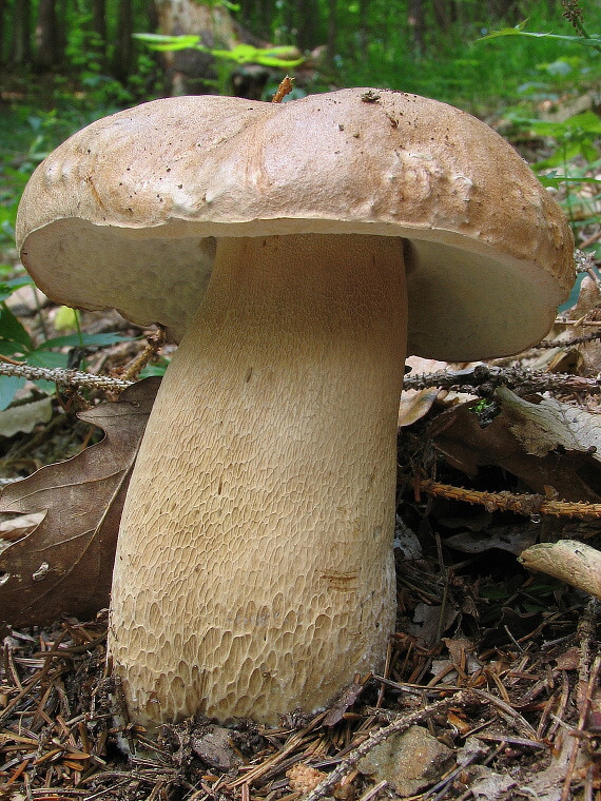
* **true distance the twig at [502, 377] to point [356, 419] (cm):** 5.9
* **range to the mushroom stem at [269, 487] (cm):** 19.7
* **the twig at [502, 377] depth (from camera) (cm):** 24.5
* **the green leaf at [225, 55] z-depth (cm):** 48.1
